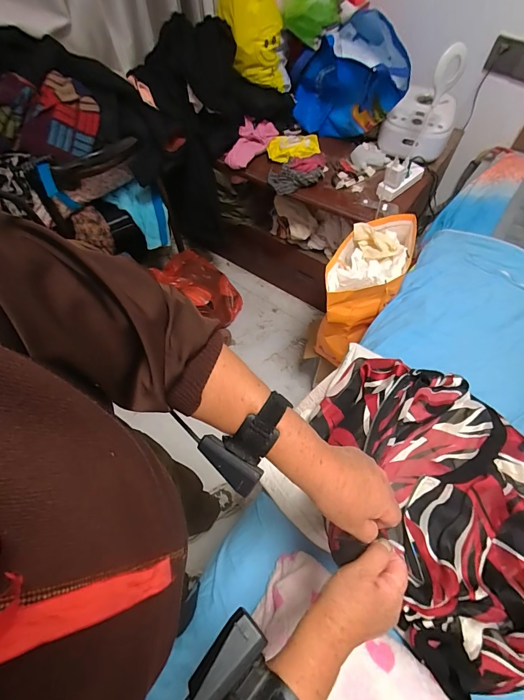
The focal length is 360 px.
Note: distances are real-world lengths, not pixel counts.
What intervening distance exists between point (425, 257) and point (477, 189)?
1.114ft

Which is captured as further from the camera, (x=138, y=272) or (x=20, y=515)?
(x=138, y=272)

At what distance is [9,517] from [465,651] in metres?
0.641

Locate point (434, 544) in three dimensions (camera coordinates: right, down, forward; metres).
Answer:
(0.287, 0.324, 0.596)

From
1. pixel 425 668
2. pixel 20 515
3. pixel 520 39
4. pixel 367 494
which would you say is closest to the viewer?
pixel 20 515

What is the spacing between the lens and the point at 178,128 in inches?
41.36

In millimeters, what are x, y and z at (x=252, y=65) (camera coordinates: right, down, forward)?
(-27, -820, 1039)

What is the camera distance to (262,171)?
115.4 centimetres

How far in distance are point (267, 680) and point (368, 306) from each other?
762 millimetres

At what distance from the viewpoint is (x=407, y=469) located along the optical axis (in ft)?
2.139

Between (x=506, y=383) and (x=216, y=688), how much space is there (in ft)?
2.469

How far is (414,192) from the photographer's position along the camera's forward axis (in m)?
1.091

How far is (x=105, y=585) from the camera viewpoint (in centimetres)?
22.5

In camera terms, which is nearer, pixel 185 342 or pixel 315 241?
pixel 185 342

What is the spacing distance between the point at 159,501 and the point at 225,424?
8.8 cm

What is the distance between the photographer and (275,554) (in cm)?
61.5

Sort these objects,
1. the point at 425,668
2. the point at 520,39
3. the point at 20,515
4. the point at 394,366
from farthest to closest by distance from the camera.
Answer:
the point at 520,39 > the point at 394,366 > the point at 425,668 > the point at 20,515

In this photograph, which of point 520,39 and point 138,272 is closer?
point 138,272

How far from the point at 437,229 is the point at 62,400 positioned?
43.97 inches

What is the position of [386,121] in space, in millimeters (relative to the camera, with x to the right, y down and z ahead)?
(371, -680, 1072)

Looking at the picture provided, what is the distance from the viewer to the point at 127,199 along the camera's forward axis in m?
1.211

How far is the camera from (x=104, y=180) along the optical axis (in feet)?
3.543

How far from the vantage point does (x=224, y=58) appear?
3.271 ft
